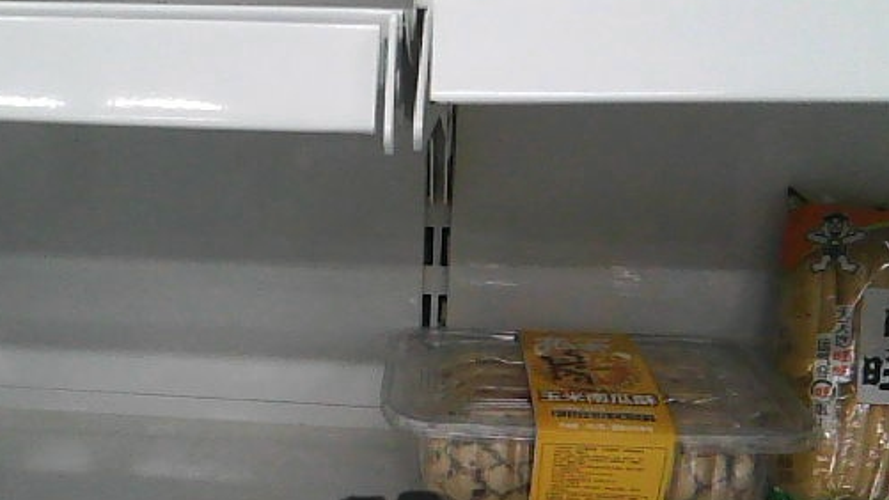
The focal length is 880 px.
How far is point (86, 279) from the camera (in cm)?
64.5
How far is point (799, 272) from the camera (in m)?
0.548
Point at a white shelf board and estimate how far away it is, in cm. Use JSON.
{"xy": [52, 62], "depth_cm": 23.7}
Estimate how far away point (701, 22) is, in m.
0.212
